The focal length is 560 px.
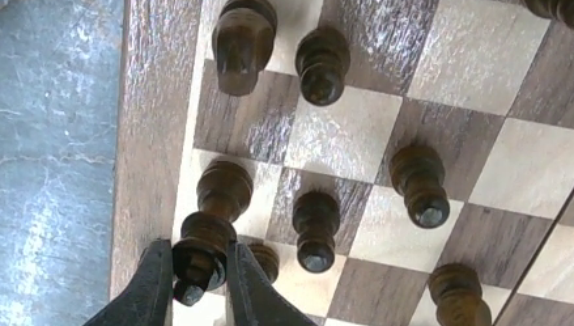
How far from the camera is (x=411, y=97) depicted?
171 mm

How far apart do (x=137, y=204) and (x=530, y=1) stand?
13.2cm

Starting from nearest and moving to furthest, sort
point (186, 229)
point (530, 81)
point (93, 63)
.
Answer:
point (186, 229) < point (530, 81) < point (93, 63)

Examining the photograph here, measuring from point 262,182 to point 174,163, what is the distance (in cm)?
3.0

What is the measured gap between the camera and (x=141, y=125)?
0.179 metres

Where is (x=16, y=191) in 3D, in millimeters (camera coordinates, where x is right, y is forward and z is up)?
(-113, 222, -12)

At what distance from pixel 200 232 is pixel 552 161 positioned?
108 mm

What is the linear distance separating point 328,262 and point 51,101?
117 mm

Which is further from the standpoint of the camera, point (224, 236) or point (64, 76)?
point (64, 76)

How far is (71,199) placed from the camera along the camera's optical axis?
223mm

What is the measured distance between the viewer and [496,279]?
20.4cm

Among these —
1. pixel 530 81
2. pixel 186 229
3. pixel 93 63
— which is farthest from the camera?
pixel 93 63

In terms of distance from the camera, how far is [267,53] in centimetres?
14.2

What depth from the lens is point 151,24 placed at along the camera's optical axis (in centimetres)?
16.3

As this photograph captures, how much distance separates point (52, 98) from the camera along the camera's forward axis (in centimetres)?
20.1

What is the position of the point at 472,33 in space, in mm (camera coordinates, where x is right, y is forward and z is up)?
(49, 162, 35)

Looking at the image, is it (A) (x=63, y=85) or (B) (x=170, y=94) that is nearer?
(B) (x=170, y=94)

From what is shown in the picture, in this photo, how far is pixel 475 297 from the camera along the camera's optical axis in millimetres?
189

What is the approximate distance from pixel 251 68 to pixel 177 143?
60 millimetres

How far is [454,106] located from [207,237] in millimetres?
82

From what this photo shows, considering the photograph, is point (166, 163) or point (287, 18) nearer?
point (287, 18)

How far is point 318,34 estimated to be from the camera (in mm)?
157

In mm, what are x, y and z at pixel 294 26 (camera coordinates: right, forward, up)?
(2, 162, 38)
